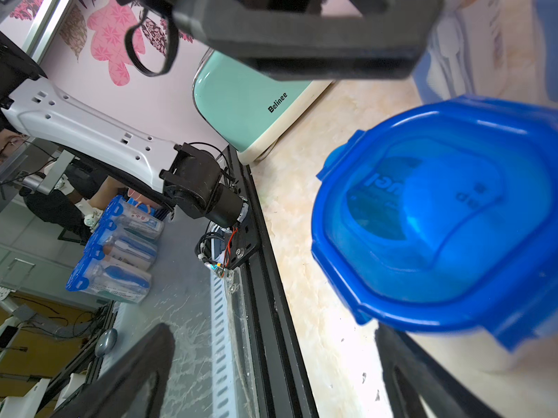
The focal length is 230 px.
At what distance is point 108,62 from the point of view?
52.9cm

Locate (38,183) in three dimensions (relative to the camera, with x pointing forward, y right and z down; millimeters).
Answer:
(677, -716, -72)

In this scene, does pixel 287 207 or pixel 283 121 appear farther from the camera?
pixel 283 121

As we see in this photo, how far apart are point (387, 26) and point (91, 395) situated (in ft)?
0.440

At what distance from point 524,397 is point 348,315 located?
0.387 feet

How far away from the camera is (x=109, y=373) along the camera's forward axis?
0.069 metres

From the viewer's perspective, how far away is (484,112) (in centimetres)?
8.6

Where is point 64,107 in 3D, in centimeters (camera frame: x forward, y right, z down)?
(29.8, -28.2, -12.5)

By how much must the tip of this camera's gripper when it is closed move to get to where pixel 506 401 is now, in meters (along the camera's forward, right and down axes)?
(0.053, 0.140, 0.062)

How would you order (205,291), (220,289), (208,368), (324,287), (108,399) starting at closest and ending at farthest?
(108,399)
(324,287)
(208,368)
(220,289)
(205,291)

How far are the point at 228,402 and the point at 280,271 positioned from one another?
5.82 inches

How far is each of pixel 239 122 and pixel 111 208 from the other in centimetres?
43.3

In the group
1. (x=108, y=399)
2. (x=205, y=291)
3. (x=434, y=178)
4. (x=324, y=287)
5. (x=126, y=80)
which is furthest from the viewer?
(x=126, y=80)

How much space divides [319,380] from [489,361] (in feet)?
0.432

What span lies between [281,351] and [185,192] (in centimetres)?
23.5

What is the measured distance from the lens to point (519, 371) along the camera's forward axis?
0.152 m

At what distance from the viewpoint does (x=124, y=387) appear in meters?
0.066

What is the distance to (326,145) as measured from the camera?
0.387 m

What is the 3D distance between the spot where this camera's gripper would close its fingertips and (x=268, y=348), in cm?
20.8

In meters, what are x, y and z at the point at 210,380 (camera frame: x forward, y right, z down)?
(0.307, -0.089, 0.205)

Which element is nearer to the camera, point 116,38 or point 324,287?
point 324,287

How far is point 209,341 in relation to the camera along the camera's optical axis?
1.127 ft

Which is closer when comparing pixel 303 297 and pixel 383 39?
pixel 383 39

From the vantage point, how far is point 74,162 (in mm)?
706

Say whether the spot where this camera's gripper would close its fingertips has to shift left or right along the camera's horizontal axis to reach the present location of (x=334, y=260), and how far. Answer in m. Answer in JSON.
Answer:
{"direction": "right", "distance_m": 0.025}

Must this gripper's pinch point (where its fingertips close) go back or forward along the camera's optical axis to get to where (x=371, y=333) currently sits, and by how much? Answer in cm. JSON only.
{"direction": "forward", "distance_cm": 11.8}

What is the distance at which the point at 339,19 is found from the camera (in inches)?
3.17
